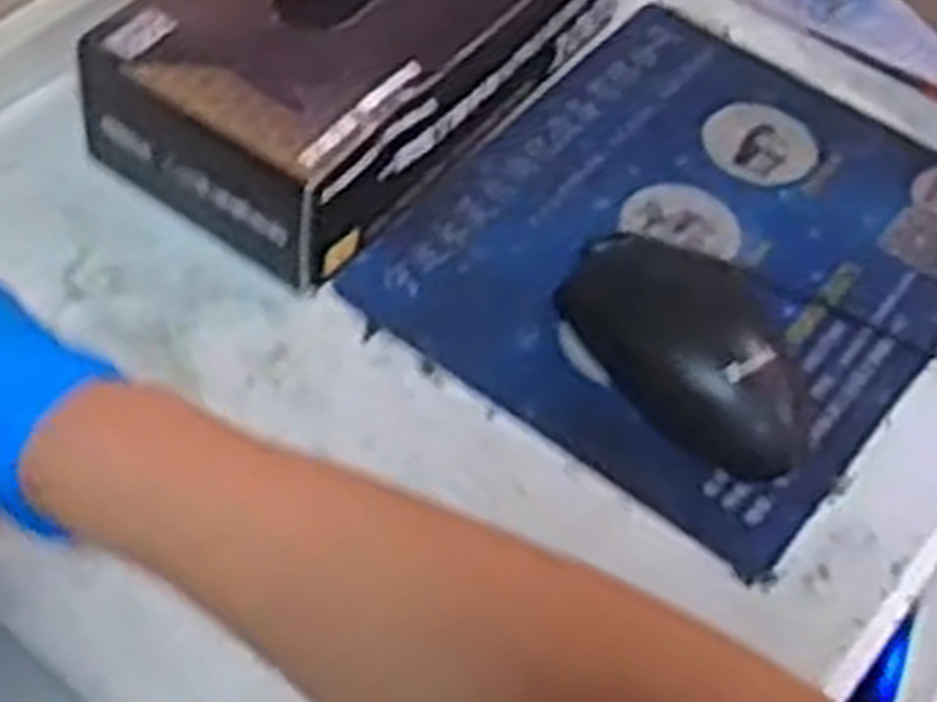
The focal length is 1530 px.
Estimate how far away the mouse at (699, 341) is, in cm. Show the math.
Edges: (589, 245), (807, 453)
Real span ≈ 11.4 cm
Span in pixels = √((807 - 589)² + (453 - 245)²) = 301 px
Distance from the camera = focal length · real span / span in pixels = 1530 · 11.4 / 301 = 57.9 cm
